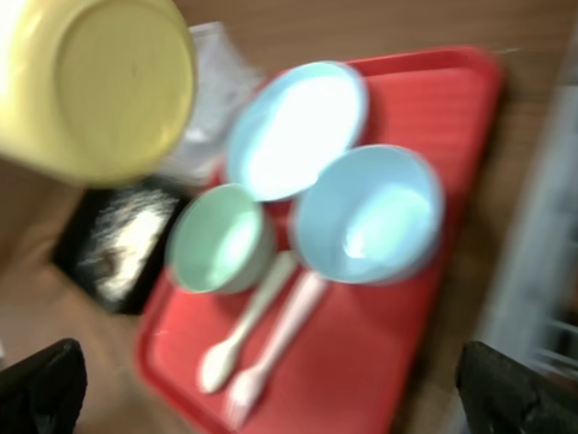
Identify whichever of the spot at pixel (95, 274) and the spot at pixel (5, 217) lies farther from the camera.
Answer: the spot at pixel (5, 217)
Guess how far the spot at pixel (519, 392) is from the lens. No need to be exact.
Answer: approx. 7 centimeters
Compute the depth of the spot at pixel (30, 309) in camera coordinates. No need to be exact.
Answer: approx. 65 centimeters
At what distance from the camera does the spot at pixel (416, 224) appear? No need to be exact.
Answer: approx. 33 centimeters
